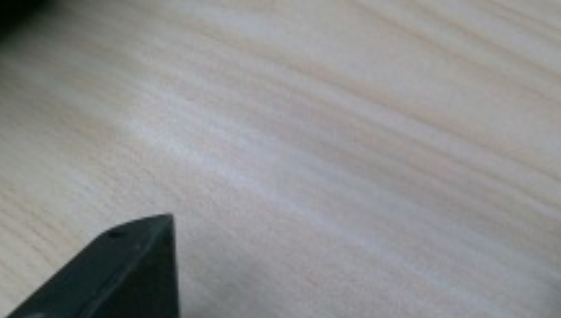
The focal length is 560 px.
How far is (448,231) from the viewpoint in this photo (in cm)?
11.1

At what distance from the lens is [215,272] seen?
4.32 inches

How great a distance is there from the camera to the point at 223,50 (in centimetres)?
14.3

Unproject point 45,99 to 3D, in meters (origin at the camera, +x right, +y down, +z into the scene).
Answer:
(-0.054, -0.014, 0.138)

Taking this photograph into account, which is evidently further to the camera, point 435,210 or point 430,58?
point 430,58

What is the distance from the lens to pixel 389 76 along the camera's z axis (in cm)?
13.5

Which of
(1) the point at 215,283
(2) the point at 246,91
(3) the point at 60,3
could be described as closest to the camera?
(1) the point at 215,283

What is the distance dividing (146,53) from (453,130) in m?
0.08

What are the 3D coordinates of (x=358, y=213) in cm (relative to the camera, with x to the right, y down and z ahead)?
(1.6, 1.1, 11.5)

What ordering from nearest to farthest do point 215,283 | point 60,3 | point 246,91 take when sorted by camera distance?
point 215,283 → point 246,91 → point 60,3

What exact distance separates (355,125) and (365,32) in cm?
2.9

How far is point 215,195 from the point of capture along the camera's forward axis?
120 mm

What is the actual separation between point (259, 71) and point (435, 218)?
0.06m

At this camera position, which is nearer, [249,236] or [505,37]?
[249,236]

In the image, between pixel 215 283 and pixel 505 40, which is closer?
pixel 215 283

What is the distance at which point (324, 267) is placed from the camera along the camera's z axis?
0.11 m

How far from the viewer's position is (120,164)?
0.13m

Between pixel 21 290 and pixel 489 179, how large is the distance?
0.10 m

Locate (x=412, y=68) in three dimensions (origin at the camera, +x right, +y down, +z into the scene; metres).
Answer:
(0.032, -0.022, 0.135)

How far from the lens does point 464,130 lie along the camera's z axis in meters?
0.12

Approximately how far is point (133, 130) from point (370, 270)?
62mm

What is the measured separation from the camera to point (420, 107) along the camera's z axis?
0.13 m

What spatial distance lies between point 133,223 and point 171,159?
0.132 feet
